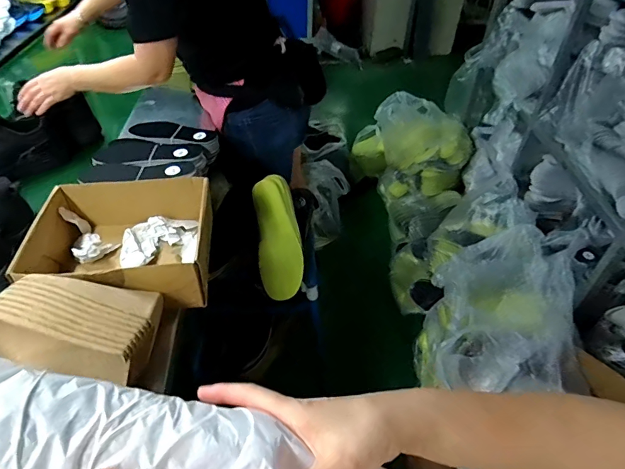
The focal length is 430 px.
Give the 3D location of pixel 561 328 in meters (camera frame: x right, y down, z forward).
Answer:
(0.516, 0.197, 0.943)

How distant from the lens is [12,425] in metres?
0.241

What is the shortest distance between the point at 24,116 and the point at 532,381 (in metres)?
1.226

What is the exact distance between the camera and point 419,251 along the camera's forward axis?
60.98 inches

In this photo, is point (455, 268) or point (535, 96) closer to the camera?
point (455, 268)

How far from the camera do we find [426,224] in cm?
165.3

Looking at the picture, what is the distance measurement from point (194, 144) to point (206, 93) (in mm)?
198

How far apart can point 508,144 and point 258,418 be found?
4.803 ft

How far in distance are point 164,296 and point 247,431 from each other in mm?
373

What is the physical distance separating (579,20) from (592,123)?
0.290m

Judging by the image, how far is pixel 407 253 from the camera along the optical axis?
5.052ft

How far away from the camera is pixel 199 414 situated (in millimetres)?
289

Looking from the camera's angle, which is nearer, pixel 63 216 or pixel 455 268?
pixel 63 216

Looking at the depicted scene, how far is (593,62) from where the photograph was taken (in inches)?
44.66

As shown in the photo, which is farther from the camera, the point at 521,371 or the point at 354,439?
the point at 521,371

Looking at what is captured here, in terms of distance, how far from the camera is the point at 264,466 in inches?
10.72

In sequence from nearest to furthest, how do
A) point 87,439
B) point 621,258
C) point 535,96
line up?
point 87,439
point 621,258
point 535,96

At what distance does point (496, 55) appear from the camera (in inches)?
61.33

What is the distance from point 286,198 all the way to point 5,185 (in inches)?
23.07

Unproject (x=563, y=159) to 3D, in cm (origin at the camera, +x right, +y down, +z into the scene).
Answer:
(68.0, -20.4, 123.0)

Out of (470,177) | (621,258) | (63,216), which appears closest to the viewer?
(63,216)

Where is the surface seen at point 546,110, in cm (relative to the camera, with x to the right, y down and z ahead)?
(64.6, -34.5, 125.0)

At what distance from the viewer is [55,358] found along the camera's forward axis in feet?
1.777
